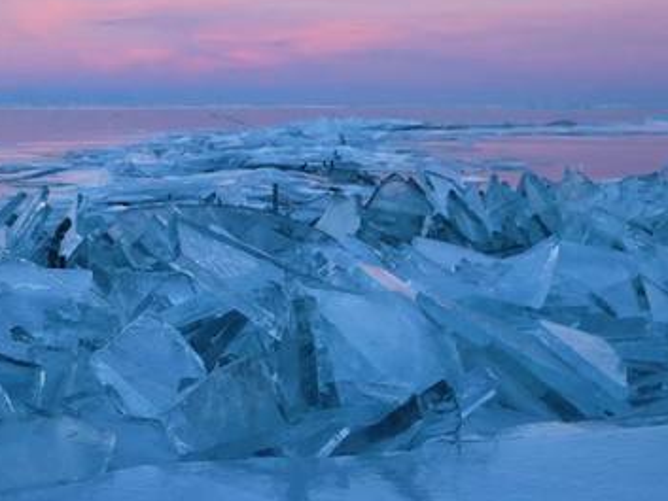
Input: Depth reading at the pointed ice fragment at (148, 367)?
A: 3.87 m
B: 2.56 m
C: 1.70 m
Output: A
Input: Which of the point at (248, 314) or the point at (438, 441) is the shorter distance from the camera?
A: the point at (248, 314)
B: the point at (438, 441)
Output: B
Input: How far off is the pointed ice fragment at (148, 367) from the point at (349, 312)?
A: 0.35 m
B: 0.54 m
Output: B
